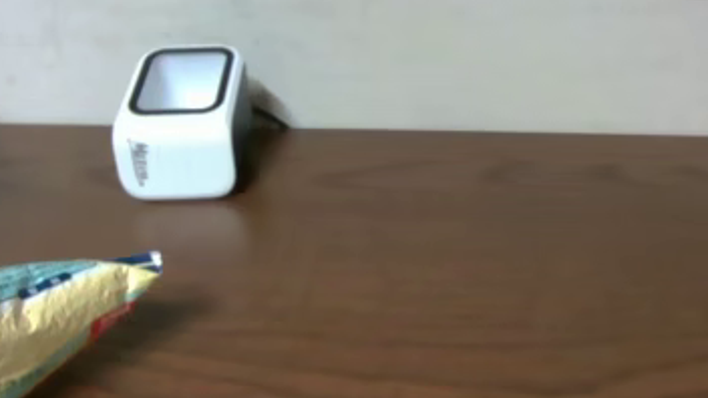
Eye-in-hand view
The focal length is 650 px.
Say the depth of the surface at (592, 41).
Approximately 541 millimeters.

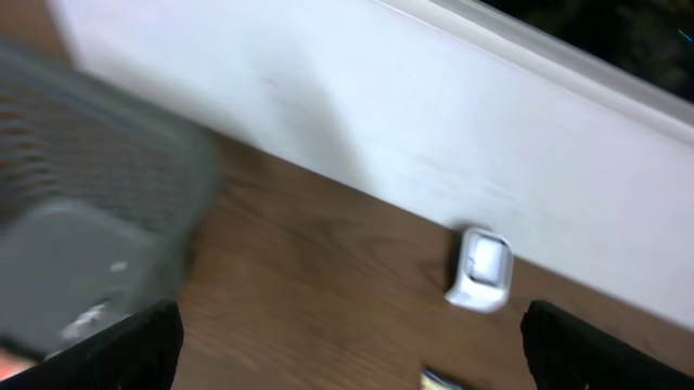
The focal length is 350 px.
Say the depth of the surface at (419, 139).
Approximately 547 millimeters.

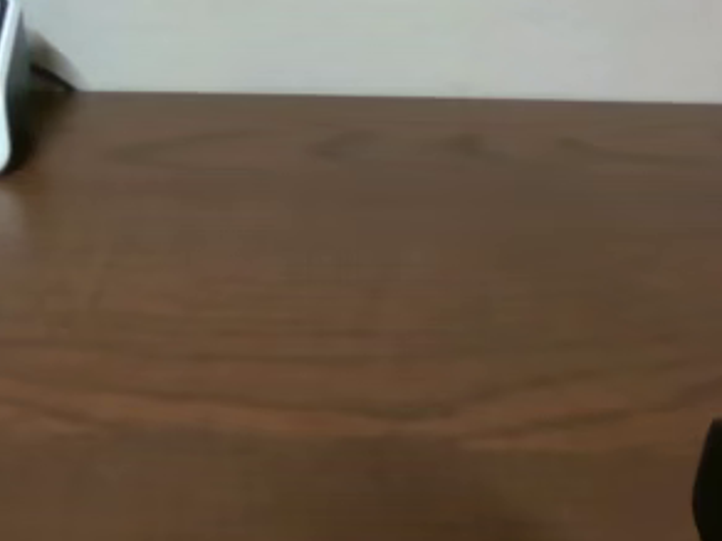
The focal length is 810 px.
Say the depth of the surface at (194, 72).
Approximately 586 millimeters.

